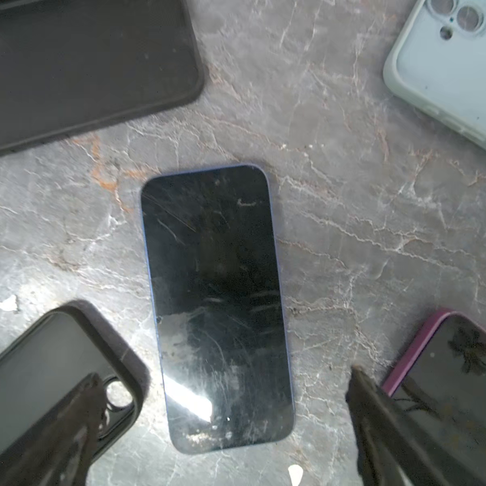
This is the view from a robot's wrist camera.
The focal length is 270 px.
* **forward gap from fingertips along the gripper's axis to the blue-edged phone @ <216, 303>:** 6 centimetres
